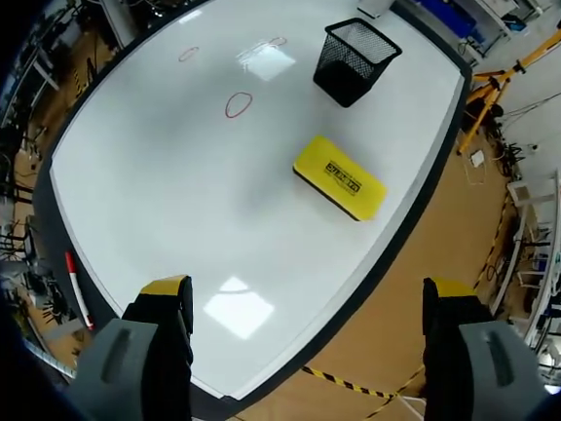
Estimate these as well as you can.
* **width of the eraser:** 5 cm.
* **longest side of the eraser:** 11 cm.
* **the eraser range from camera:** 23 cm.
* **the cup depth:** 19 cm.
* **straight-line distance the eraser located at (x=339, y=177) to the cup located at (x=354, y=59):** 14 cm.
